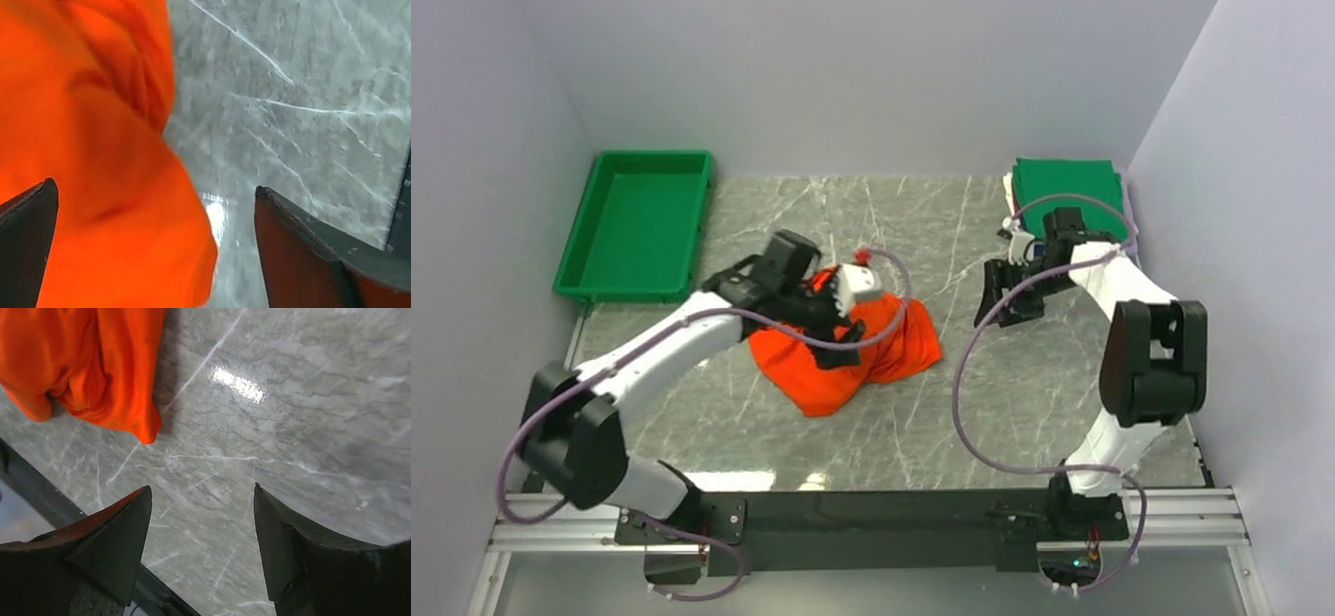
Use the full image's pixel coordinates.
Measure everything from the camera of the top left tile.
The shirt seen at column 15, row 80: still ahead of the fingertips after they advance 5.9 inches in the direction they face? no
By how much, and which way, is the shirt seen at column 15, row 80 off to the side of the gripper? About 0.072 metres to the left, I think.
